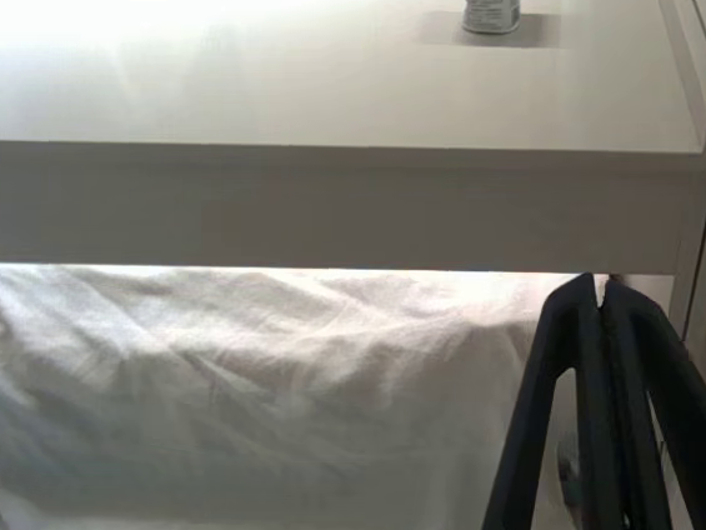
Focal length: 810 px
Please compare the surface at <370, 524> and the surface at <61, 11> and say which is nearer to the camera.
the surface at <61, 11>

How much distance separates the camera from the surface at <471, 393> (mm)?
around 785 mm

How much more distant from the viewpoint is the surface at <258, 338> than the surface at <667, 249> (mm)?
around 332 mm

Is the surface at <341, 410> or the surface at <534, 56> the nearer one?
the surface at <534, 56>

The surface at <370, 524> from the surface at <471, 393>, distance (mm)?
around 185 mm

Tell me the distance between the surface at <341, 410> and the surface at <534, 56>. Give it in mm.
around 402 mm

